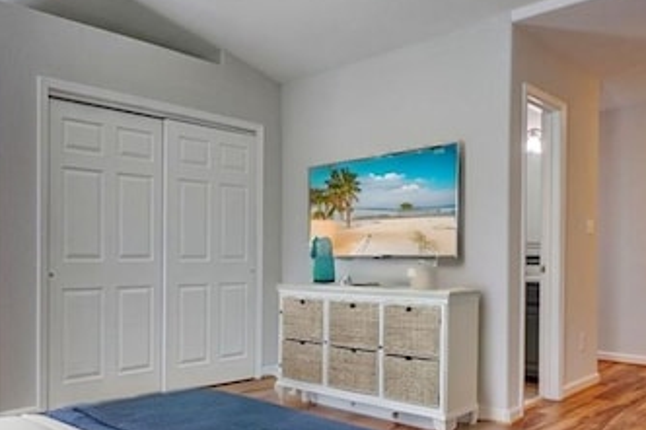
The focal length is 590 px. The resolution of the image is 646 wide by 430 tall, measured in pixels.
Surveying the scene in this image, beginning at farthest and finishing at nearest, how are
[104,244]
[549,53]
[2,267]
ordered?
[549,53] > [104,244] > [2,267]

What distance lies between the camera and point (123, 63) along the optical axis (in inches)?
157

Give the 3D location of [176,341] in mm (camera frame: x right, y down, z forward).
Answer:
(-1094, 940, 4197)

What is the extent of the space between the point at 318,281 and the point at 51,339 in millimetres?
1955

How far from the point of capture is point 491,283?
398 cm

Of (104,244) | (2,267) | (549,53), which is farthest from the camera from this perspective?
(549,53)

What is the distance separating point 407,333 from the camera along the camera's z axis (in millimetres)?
3657

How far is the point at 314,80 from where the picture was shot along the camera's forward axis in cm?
497

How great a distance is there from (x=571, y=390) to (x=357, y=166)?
2.30m

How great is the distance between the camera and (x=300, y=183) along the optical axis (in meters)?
5.01

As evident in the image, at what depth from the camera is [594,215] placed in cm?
519

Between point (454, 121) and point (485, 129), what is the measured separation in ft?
0.74

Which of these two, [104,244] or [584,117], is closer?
[104,244]

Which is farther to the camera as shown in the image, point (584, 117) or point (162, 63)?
point (584, 117)

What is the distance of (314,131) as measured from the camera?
4.94 meters

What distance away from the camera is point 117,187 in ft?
12.9

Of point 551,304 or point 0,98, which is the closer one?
point 0,98

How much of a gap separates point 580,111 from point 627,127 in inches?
62.0

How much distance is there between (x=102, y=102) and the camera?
3.87 metres

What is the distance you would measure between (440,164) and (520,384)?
4.94ft

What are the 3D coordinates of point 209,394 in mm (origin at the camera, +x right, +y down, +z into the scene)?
(-436, 685, 2166)

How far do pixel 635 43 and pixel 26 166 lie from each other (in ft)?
13.4

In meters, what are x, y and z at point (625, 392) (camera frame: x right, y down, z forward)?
(2.22, 1.36, 4.84)
